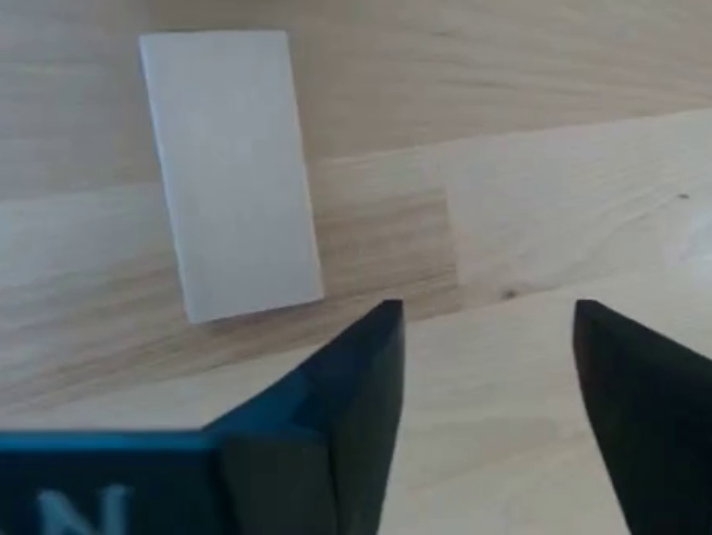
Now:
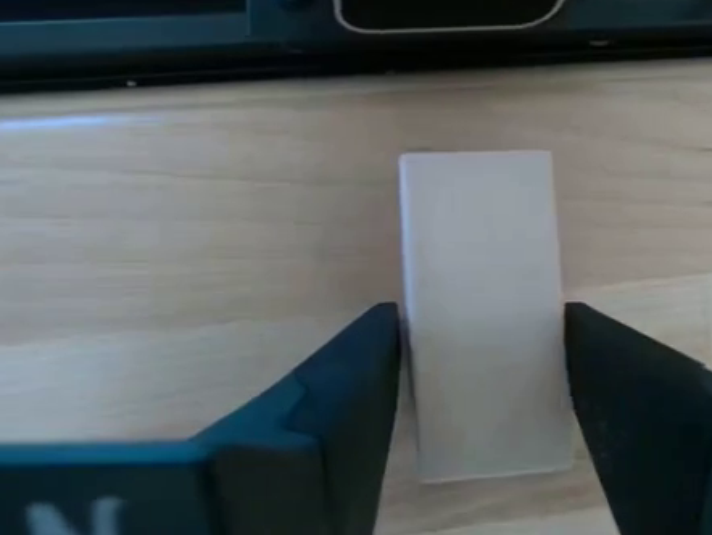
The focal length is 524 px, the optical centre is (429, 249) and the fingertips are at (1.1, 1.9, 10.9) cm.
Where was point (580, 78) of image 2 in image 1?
out of view
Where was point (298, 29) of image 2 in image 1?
out of view
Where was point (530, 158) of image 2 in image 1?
[264, 37]
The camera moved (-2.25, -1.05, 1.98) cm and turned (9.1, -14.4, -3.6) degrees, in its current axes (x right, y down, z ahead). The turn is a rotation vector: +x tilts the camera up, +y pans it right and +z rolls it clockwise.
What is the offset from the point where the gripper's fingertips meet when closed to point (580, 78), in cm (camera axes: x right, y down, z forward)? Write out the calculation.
Match in image 1: out of view, so can't triangulate
Estimated depth ≈ 11.3 cm
Right of the camera = (x - centre x) × depth / focal length = (580 - 429) × 11.3 / 524 = 3.3 cm
Down from the camera = (y - centre y) × depth / focal length = (78 - 249) × 11.3 / 524 = -3.7 cm
Offset = (right, down, depth) - fingertips = (3.3, -3.7, 11.3) - (1.1, 1.9, 10.9) = (2.2, -5.6, 0.4) cm
Is that point where the fingertips would close? no
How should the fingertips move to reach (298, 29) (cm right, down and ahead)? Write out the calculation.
Match in image 1: out of view, so can't triangulate
Estimated depth ≈ 9.9 cm
Right of the camera = (x - centre x) × depth / focal length = (298 - 429) × 9.9 / 524 = -2.5 cm
Down from the camera = (y - centre y) × depth / focal length = (29 - 249) × 9.9 / 524 = -4.2 cm
Offset = (right, down, depth) - fingertips = (-2.5, -4.2, 9.9) - (1.1, 1.9, 10.9) = (-3.6, -6.1, -1.0) cm
Is that point where the fingertips would close? no
